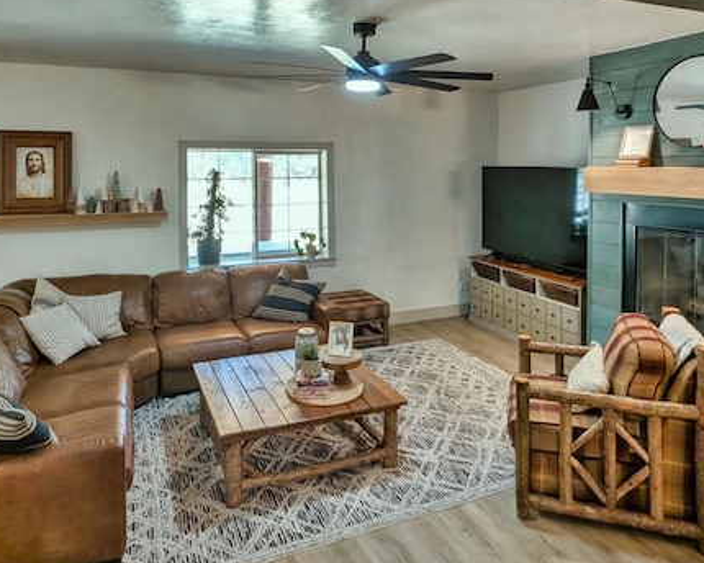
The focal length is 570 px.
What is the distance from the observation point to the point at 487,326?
625 centimetres

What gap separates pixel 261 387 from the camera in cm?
348

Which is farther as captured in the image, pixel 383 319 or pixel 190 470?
pixel 383 319

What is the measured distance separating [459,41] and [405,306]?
10.8 ft

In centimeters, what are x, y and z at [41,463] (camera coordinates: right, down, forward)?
(-127, 74, 235)

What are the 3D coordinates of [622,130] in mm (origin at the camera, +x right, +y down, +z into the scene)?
(2029, -1140, 4241)

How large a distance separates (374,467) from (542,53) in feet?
10.7

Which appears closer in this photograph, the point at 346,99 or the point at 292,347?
the point at 292,347

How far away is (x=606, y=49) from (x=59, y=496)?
4.43m

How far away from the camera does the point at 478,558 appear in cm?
262

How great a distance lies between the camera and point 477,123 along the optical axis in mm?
6570

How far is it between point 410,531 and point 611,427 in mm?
1067

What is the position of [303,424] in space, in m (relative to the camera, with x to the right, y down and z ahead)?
(-0.25, 0.74, 3.02)

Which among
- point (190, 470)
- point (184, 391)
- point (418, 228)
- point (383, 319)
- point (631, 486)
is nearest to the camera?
point (631, 486)

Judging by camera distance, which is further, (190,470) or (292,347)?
(292,347)

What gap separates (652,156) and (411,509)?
9.64 ft

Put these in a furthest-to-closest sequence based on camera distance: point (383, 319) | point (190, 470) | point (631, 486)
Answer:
point (383, 319)
point (190, 470)
point (631, 486)

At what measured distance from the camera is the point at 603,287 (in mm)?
4534

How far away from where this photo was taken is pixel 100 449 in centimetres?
243

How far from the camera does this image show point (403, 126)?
20.4 ft

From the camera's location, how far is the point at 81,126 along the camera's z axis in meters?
4.83

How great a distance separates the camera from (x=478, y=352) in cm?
544

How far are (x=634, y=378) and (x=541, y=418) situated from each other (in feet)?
1.61
